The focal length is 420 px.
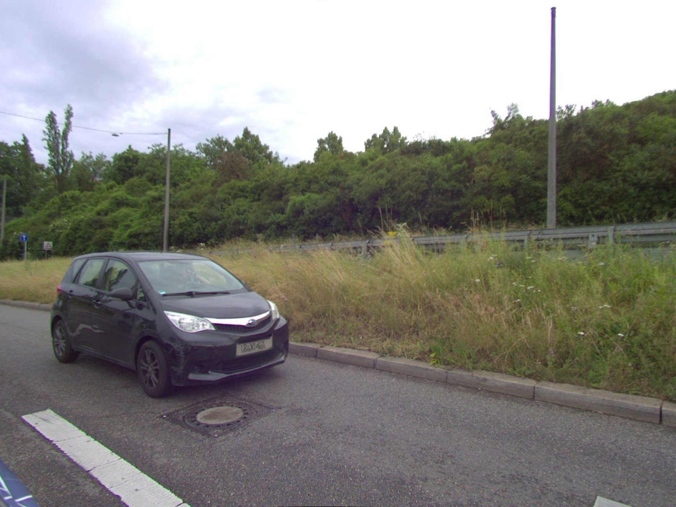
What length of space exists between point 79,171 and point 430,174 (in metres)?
74.9

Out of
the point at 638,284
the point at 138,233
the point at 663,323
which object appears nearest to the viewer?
the point at 663,323

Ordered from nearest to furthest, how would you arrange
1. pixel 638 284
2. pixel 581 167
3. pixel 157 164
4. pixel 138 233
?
pixel 638 284 < pixel 581 167 < pixel 138 233 < pixel 157 164

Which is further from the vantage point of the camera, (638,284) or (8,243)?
(8,243)

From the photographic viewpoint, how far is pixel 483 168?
2224 cm

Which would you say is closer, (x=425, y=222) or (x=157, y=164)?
(x=425, y=222)

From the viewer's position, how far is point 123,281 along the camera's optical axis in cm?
500

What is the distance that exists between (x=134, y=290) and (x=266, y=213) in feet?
94.8

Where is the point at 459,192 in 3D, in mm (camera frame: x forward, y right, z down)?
(24366, 6913, -3404)

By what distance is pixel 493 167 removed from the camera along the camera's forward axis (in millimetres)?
23406

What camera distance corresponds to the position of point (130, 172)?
229 ft

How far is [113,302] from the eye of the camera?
4.89m

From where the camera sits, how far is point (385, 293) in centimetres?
727

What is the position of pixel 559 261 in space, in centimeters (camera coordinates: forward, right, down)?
(733, 377, 13)

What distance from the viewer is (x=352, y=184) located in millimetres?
28191

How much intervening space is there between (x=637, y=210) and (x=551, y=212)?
3443mm

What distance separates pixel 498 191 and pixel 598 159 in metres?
4.59

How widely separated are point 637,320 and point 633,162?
18.2 metres

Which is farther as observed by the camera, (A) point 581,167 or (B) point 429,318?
(A) point 581,167

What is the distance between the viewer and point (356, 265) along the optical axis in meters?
9.02

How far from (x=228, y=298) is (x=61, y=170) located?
241 feet

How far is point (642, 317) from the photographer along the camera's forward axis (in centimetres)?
493

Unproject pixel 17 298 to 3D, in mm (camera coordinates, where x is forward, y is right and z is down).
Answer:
(14100, -10998, 1503)
